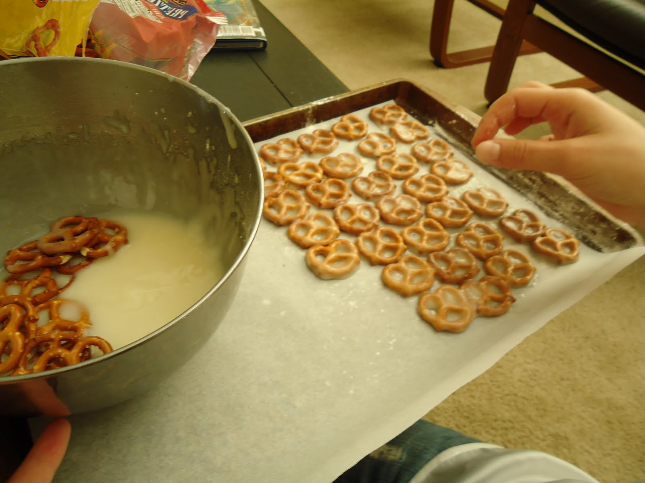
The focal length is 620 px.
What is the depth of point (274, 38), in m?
0.664
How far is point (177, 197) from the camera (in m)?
0.472
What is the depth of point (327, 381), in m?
0.446
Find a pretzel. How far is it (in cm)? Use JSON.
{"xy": [446, 309], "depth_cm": 49.4}
